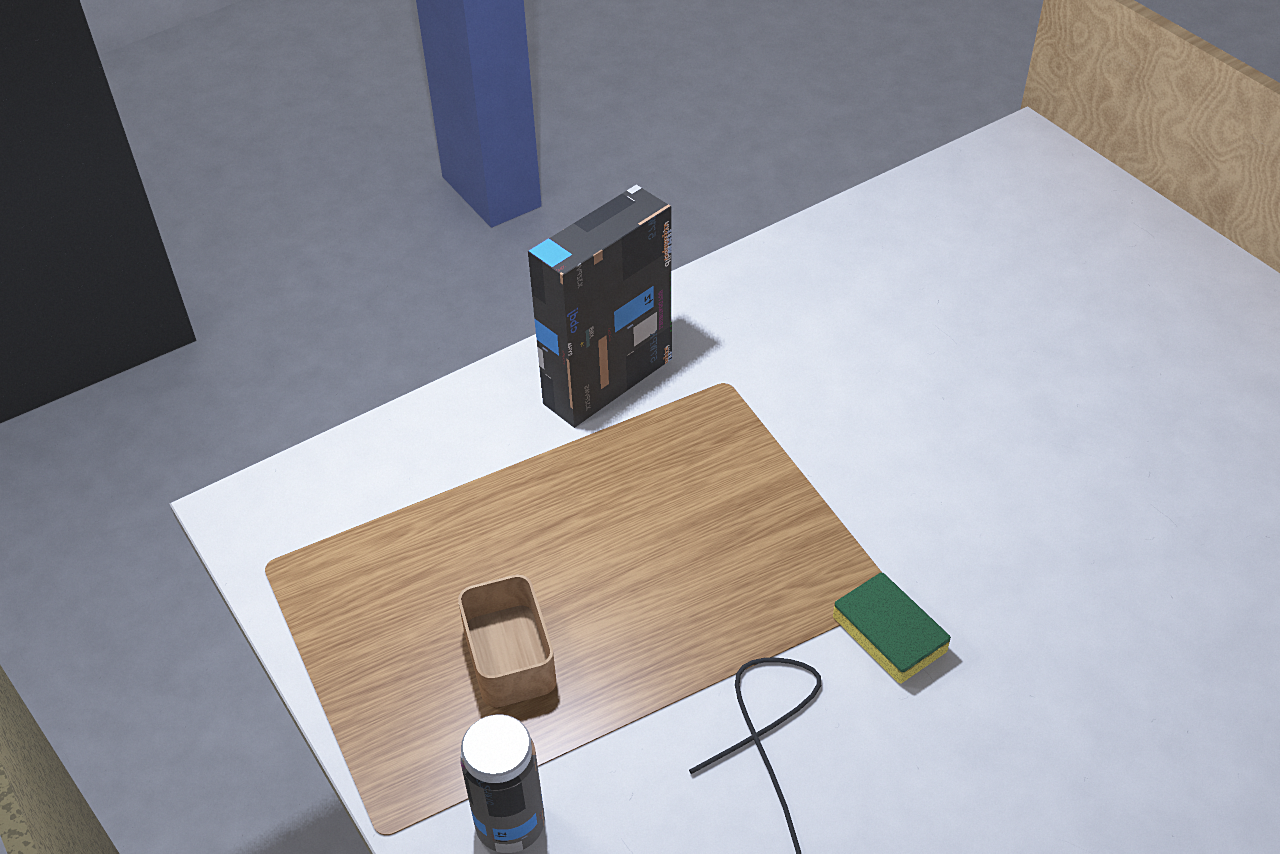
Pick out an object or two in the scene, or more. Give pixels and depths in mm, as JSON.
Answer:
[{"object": "box", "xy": [603, 303], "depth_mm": 1553}, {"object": "sponge", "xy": [891, 627], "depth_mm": 1415}]

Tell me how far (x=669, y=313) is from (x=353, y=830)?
112.3cm

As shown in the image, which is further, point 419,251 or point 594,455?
point 419,251

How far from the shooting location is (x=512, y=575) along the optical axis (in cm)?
143.5

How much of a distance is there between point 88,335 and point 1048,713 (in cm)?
221.3

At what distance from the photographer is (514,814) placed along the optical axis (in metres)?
1.234

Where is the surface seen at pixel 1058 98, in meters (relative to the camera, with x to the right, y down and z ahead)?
(0.593, -0.465, 2.004)

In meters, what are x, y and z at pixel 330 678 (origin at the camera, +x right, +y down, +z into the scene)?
(-0.310, 0.252, 1.417)

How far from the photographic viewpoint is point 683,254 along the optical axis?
3244mm

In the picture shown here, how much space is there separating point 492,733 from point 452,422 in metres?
0.527

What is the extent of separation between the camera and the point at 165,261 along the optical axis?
2.902 metres

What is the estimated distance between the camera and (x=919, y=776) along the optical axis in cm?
133.4

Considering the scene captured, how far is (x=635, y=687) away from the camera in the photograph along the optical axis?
4.605 ft

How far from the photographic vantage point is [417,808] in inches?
51.93

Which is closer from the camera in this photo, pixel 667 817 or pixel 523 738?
pixel 523 738

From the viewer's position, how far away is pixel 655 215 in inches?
60.48

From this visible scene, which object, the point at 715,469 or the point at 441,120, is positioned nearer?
the point at 715,469

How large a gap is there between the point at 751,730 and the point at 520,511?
368 mm
